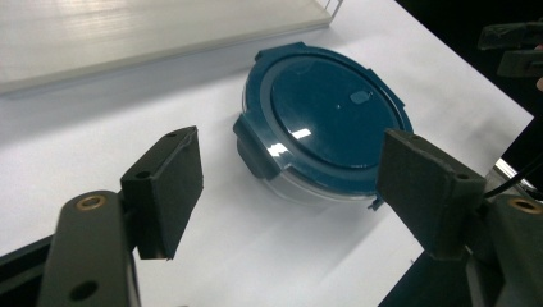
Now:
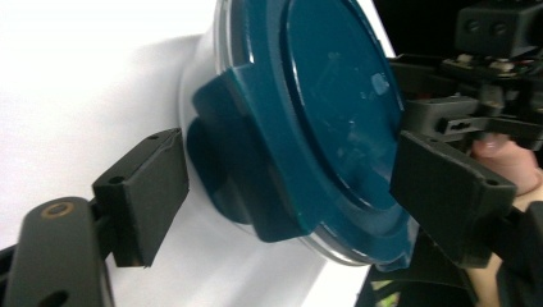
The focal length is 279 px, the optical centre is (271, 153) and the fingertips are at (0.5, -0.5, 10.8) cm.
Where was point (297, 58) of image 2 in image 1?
[281, 102]
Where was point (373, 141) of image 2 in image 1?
[345, 132]
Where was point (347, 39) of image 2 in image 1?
[326, 81]
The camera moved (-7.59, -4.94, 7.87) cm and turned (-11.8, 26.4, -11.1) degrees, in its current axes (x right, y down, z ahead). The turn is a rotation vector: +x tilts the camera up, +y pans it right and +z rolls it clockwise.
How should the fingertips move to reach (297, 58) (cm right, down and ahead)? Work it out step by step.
In image 1: (281, 102)
Lens distortion: small
Without the rotation = (281, 102) rotated by (11.8, -26.4, 11.1) degrees = (159, 21)
Disparity in x = 159 - 297 = -138 px
Pixels from centre = 159 - 271 = -112 px
Depth = (focal length * move right - pixels from centre * move ahead) / disparity = (279 * (-7.59) - (-112) * 7.87) / (-138) = (-2117.61 - (-881.44)) / (-138) = -1236.17 / (-138) = 9.0 cm
Right of the camera = (x - centre x) * depth / focal length = (297 - 271) * 9.0 / 279 = 0.8 cm
Down from the camera = (y - centre y) * depth / focal length = (58 - 153) * 9.0 / 279 = -3.1 cm
Offset = (right, down, depth) - fingertips = (0.8, -3.1, 9.0) - (0.5, -0.5, 10.8) = (0.3, -2.6, -1.8) cm
Would closing now pinch that exact spot? no
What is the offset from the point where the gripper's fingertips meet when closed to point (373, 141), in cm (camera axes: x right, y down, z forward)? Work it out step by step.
In image 1: (345, 132)
Lens distortion: small
Without the rotation = (345, 132) rotated by (11.8, -26.4, 11.1) degrees = (223, 75)
Disparity in x = 223 - 373 = -150 px
Pixels from centre = 223 - 271 = -48 px
Depth = (focal length * move right - pixels from centre * move ahead) / disparity = (279 * (-7.59) - (-48) * 7.87) / (-150) = (-2117.61 - (-377.76)) / (-150) = -1739.85 / (-150) = 11.6 cm
Right of the camera = (x - centre x) * depth / focal length = (373 - 271) * 11.6 / 279 = 4.2 cm
Down from the camera = (y - centre y) * depth / focal length = (141 - 153) * 11.6 / 279 = -0.5 cm
Offset = (right, down, depth) - fingertips = (4.2, -0.5, 11.6) - (0.5, -0.5, 10.8) = (3.7, 0.0, 0.8) cm
Would closing now pinch that exact spot? maybe
